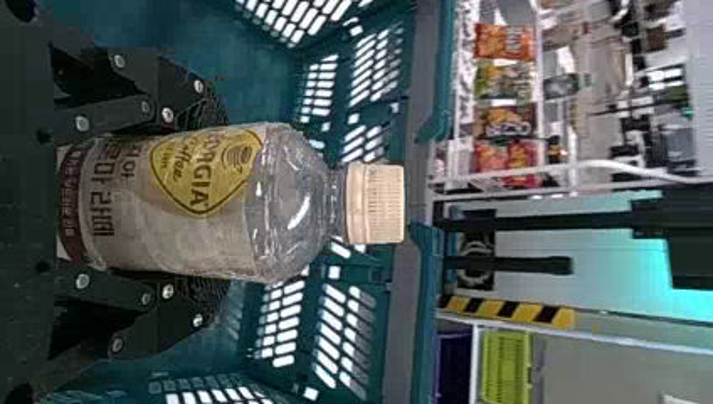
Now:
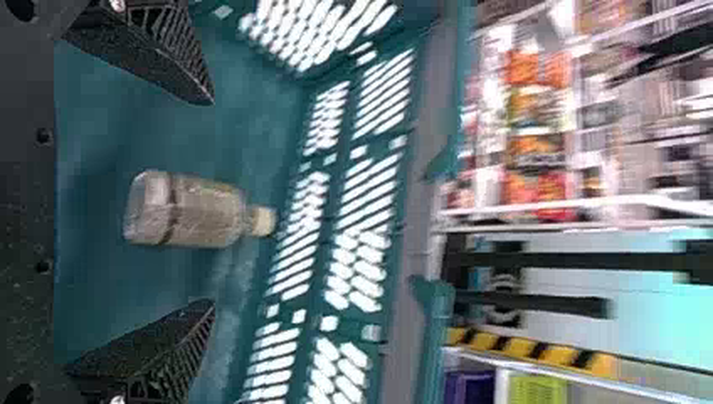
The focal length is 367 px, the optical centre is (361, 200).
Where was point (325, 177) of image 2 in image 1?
[321, 144]
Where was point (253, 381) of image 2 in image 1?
[265, 329]
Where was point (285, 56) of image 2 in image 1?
[279, 26]
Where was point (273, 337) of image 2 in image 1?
[281, 290]
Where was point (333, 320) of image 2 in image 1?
[339, 269]
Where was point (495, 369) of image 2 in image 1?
[470, 327]
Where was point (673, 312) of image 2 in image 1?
[623, 267]
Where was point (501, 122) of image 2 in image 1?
[470, 95]
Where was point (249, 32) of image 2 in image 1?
[246, 4]
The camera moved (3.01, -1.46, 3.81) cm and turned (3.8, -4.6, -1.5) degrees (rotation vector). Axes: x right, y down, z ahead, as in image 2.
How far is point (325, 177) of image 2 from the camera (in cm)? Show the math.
Same point in image 1: (321, 144)
Lens distortion: small
With the camera's turn undone = (321, 144) rotated by (-3.8, 4.6, 1.5) degrees = (352, 168)
Parallax in x = 352 - 325 = 27 px
Pixels from centre = 352 - 361 = -9 px
Depth = (focal length * move right - pixels from centre * move ahead) / parallax = (367 * 3.01 - (-9) * 3.81) / 27 = (1104.67 - (-34.29)) / 27 = 1138.96 / 27 = 42.2 cm
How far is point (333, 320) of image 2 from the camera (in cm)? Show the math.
Same point in image 1: (339, 269)
Lens distortion: small
With the camera's turn undone = (339, 269) rotated by (-3.8, 4.6, 1.5) degrees = (366, 294)
Parallax in x = 366 - 333 = 33 px
Pixels from centre = 366 - 361 = 5 px
Depth = (focal length * move right - pixels from centre * move ahead) / parallax = (367 * 3.01 - 5 * 3.81) / 33 = (1104.67 - 19.05) / 33 = 1085.62 / 33 = 32.9 cm
